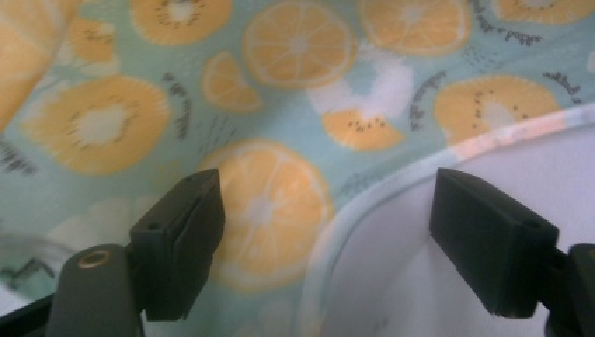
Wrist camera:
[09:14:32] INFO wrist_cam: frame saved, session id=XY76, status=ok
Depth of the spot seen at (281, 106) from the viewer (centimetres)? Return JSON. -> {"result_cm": 12.2}
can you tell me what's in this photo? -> two dark gripper fingers are open over a pale green, fruit-printed material with a curved pale edge next to a plain whitish area.
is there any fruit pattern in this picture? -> yes, there are orange slices and other fruit printed on the pale green material.
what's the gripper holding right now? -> nothing that i can see
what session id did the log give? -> XY76
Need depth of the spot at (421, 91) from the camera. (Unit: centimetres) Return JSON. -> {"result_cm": 12.4}
